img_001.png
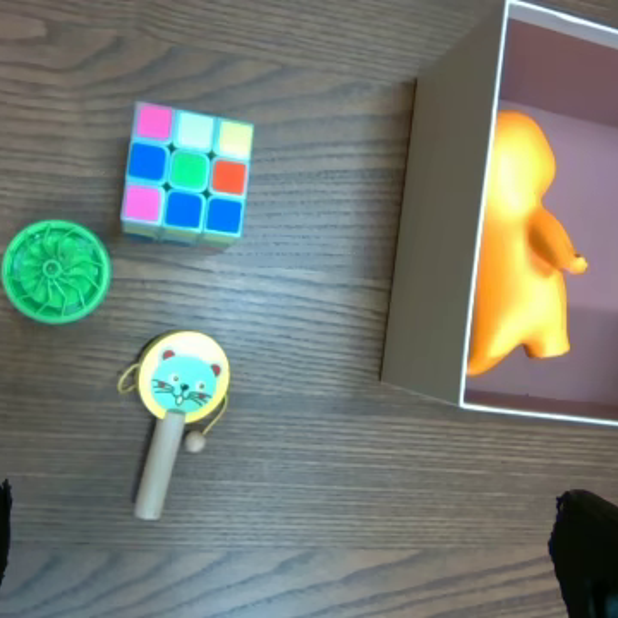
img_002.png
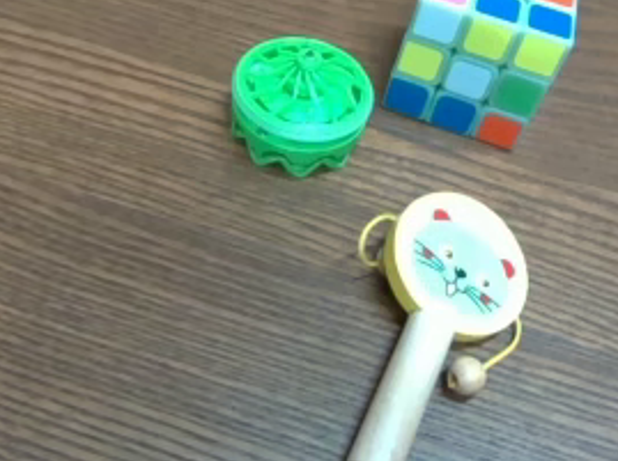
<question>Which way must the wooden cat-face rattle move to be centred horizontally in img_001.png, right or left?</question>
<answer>Right.</answer>
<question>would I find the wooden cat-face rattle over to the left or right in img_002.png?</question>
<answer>Right.</answer>
